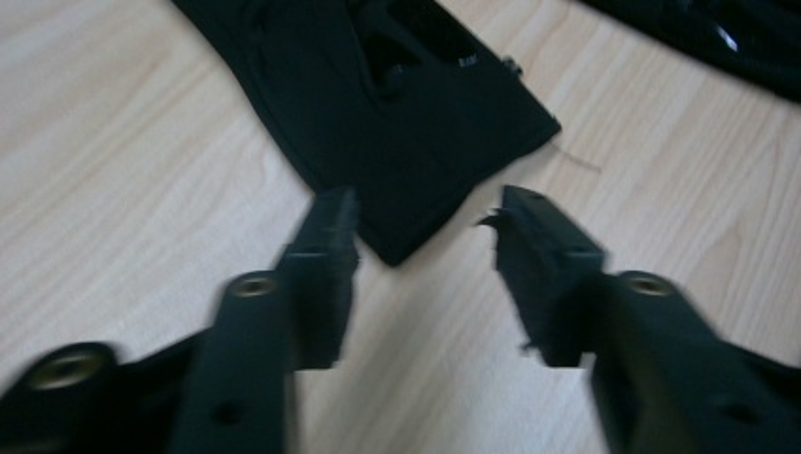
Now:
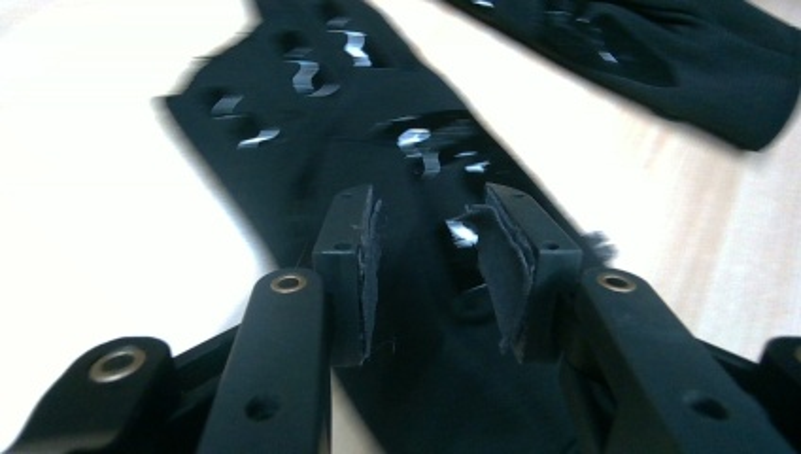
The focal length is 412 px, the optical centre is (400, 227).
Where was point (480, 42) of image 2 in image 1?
[598, 30]
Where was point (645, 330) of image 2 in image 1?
on the gripper
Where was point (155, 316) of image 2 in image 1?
hidden
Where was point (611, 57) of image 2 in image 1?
[731, 43]
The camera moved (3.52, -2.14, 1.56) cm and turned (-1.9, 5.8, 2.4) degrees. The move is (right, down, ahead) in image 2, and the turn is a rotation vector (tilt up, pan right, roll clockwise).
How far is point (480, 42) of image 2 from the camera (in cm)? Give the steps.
In image 1: (598, 30)
Lens distortion: small
Corrected for the turn = (598, 30) rotated by (1.9, -5.8, -2.4) degrees = (543, 14)
Parallax in x = 543 − 480 = 63 px
Pixels from centre = 543 − 400 = 143 px
Depth = (focal length × move right − pixels from centre × move ahead) / parallax = (412 × 3.52 − 143 × 1.56) / 63 = (1450.24 − 223.08) / 63 = 1227.16 / 63 = 19.5 cm
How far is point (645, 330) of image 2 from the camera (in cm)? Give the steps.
In image 1: it moves with the camera, so can't triangulate
Depth by eye ≈ 6.3 cm
